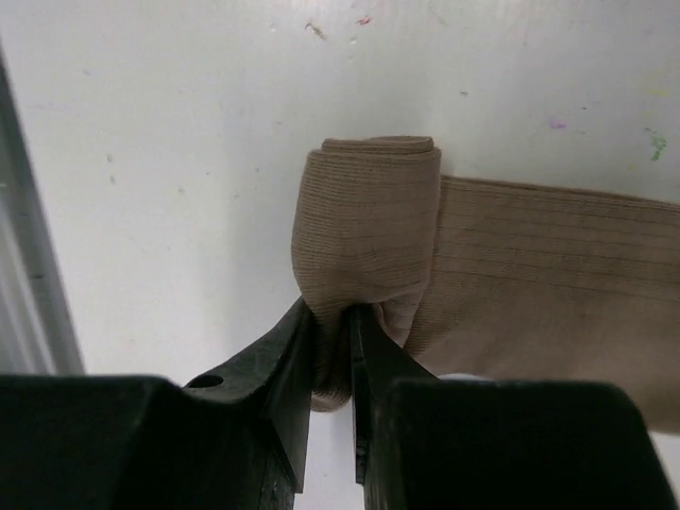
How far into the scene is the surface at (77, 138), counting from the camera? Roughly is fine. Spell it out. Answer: six inches
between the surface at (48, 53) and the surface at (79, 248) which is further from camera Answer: the surface at (79, 248)
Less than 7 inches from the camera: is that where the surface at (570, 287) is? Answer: yes
